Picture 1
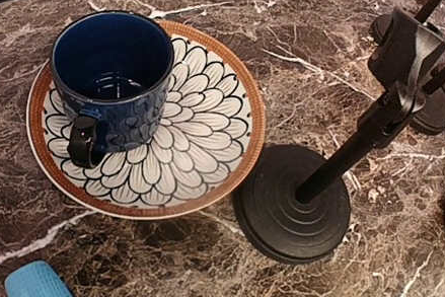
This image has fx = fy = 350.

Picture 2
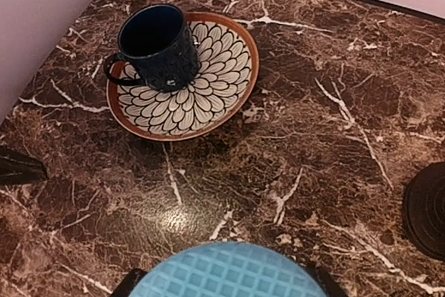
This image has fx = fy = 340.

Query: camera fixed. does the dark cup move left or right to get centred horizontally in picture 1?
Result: Right.
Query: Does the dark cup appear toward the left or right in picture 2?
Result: Left.
